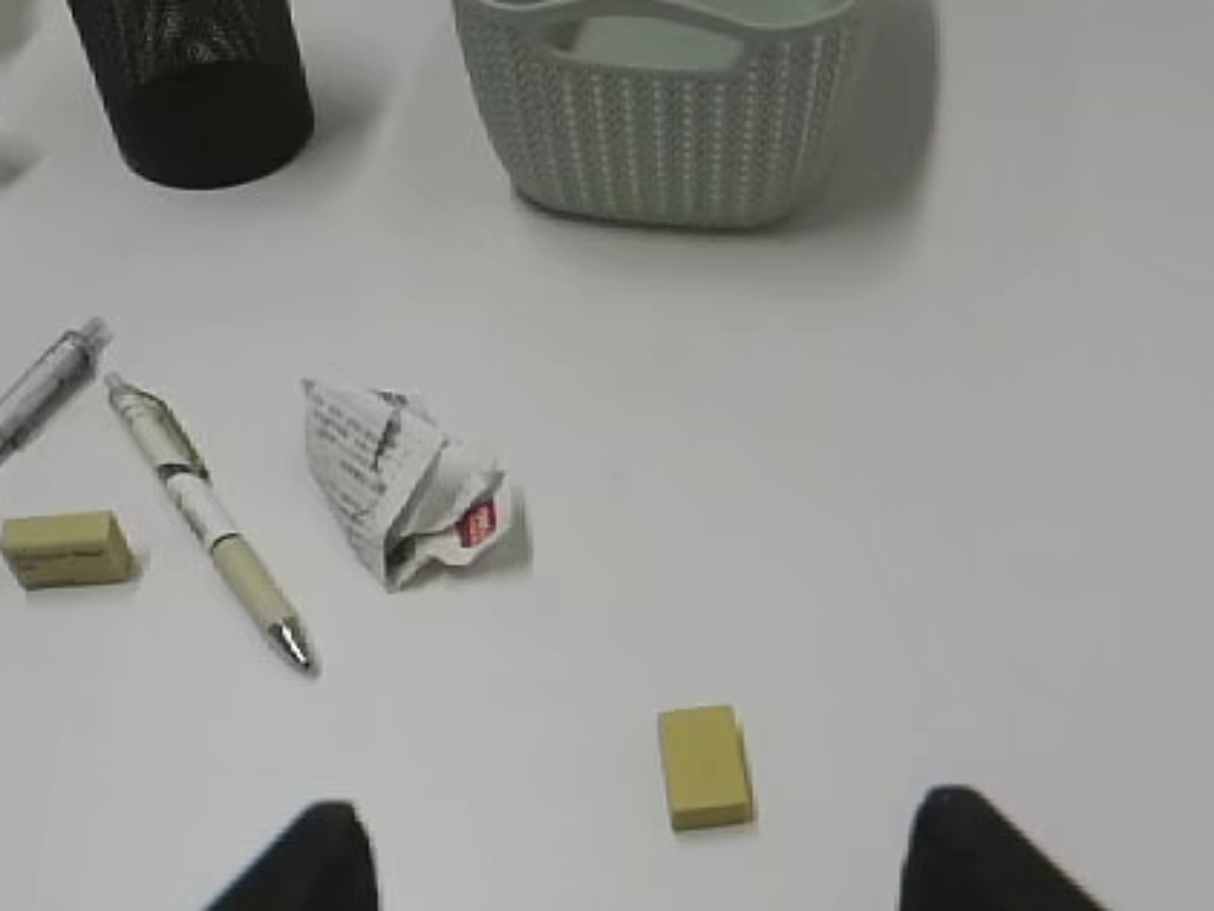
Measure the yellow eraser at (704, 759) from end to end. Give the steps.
Physical size ≈ 3.2 cm
Opposite edges: (698, 710), (713, 824)
Size in the image = sqrt((713 - 698)^2 + (824 - 710)^2) = 115 px
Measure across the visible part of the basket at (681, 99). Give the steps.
Physical size ≈ 13.2 cm
Opposite edges: (477, 99), (852, 99)
Size in the image = 852 - 477 = 375 px
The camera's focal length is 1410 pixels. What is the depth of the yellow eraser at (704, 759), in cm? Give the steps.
Depth = focal length * physical size / size in the image = 1410 * 3.2 / 115 = 39.2 cm
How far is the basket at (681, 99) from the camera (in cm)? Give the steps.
Depth = focal length * physical size / size in the image = 1410 * 13.2 / 375 = 49.6 cm
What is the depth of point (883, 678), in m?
0.405
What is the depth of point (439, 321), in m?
0.504
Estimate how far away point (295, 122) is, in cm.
56.1
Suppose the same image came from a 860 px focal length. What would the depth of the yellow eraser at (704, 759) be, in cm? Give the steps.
Depth = focal length * physical size / size in the image = 860 * 3.2 / 115 = 23.9 cm
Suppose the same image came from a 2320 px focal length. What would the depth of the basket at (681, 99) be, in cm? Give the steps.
Depth = focal length * physical size / size in the image = 2320 * 13.2 / 375 = 81.7 cm
